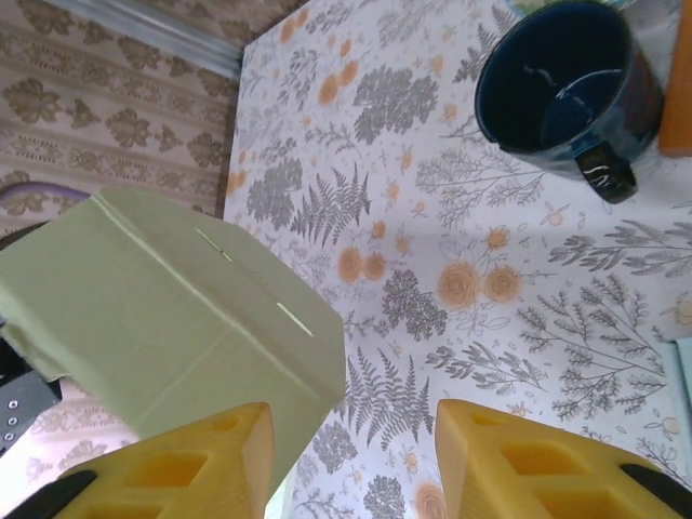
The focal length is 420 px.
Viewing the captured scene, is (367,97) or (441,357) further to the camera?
(367,97)

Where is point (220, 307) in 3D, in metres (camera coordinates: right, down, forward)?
(-0.038, 0.014, 0.124)

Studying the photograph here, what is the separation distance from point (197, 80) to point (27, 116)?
0.284 metres

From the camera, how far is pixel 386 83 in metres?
0.468

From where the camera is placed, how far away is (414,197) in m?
0.420

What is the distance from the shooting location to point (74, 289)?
117mm

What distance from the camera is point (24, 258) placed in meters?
0.116

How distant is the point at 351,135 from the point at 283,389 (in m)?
0.426

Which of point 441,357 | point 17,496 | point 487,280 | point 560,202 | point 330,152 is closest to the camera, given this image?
point 560,202

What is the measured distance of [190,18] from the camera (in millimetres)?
718

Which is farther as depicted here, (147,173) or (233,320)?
(147,173)

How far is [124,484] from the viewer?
6.0cm

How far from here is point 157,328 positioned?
0.118m

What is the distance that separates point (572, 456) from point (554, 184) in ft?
0.955

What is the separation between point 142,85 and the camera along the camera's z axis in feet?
2.397

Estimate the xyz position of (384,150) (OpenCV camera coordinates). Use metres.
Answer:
(0.038, -0.118, 0.460)

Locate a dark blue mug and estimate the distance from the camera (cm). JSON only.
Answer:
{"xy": [562, 88], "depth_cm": 30.3}

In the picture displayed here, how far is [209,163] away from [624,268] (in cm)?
72.8
